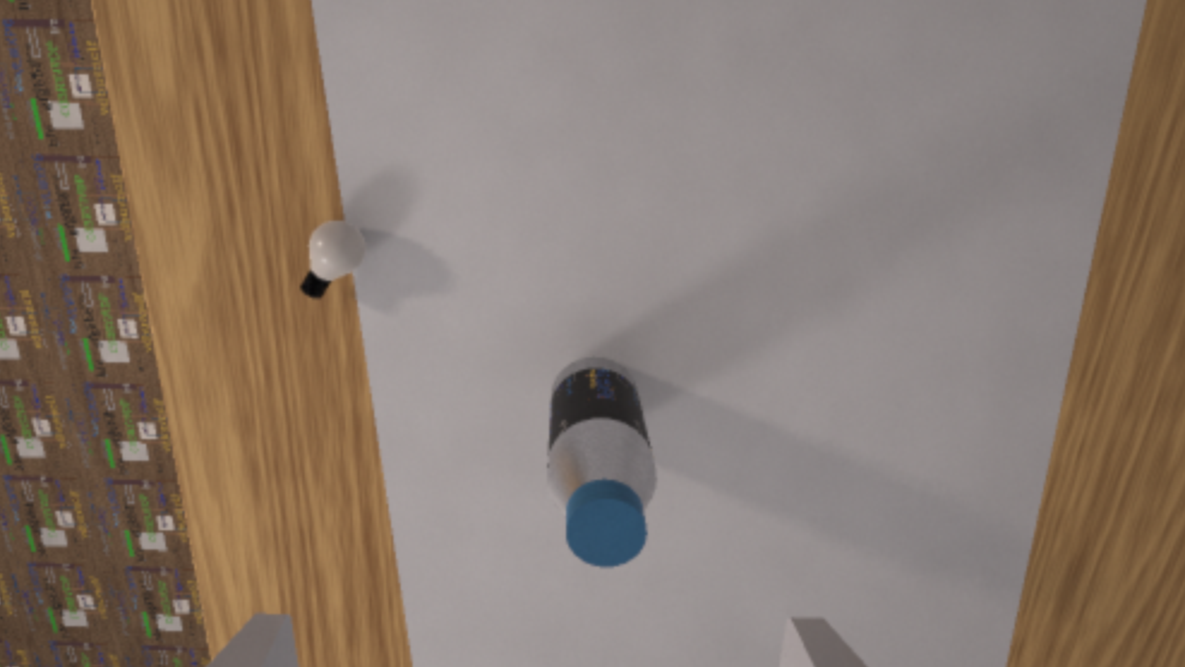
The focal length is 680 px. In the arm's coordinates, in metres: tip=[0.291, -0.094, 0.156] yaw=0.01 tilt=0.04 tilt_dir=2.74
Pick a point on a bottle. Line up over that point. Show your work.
Bottle: at (600, 461)
Where the gripper would land: (556, 298)
Gap right in the image: about 0.019 m
Gap up in the image: about -0.037 m
Image right, in the arm's axes = (cos(yaw), sin(yaw)) = (cos(0.01), sin(0.01)) = (1.000, 0.010)
Image up, in the arm's axes = (-sin(yaw), cos(yaw)) = (-0.010, 1.000)
Move = gap right * image right + gap up * image up = 0.019 * (1.000, 0.010) + (-0.037) * (-0.010, 1.000) = (0.019, -0.037) m
Target = tip + move = (0.291, -0.094) + (0.019, -0.037) = (0.310, -0.131) m
Distance to move = sqrt(0.019^2 + (-0.037)^2) = 0.042 m
Lined up before the move (within 0.02 m)? 0.042 >= 0.02, so no
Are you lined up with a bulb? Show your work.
Bulb: at (332, 255)
Where the gripper would land: (556, 298)
Gap right in the image: about -0.104 m
Gap up in the image: about 0.028 m
Image right, in the arm's axes = (cos(yaw), sin(yaw)) = (cos(0.01), sin(0.01)) = (1.000, 0.010)
Image up, in the arm's axes = (-sin(yaw), cos(yaw)) = (-0.010, 1.000)
Move = gap right * image right + gap up * image up = -0.104 * (1.000, 0.010) + 0.028 * (-0.010, 1.000) = (-0.104, 0.027) m
Target = tip + move = (0.291, -0.094) + (-0.104, 0.027) = (0.187, -0.067) m
Distance to move = sqrt((-0.104)^2 + 0.027^2) = 0.107 m
Lined up (within 0.02 m)? 0.107 >= 0.02, so no
